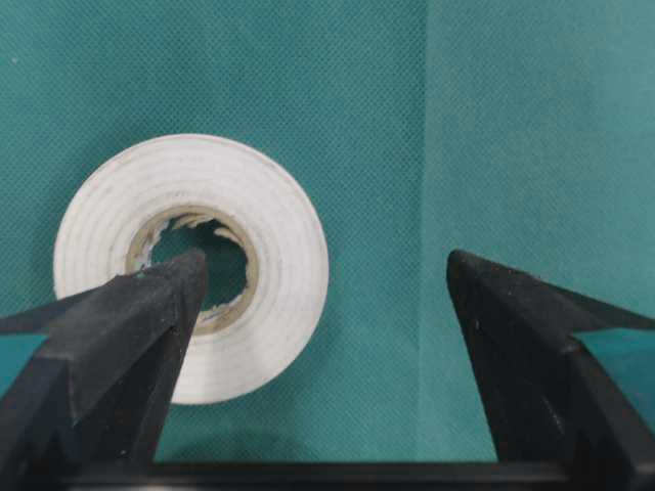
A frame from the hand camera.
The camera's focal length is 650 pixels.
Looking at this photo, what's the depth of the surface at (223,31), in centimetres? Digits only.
19.5
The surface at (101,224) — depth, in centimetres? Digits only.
18.1
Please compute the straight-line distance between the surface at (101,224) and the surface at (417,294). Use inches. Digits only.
3.8
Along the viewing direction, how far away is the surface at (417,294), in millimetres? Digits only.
204
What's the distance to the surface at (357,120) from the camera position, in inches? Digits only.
7.8
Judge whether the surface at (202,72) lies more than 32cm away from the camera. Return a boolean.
False
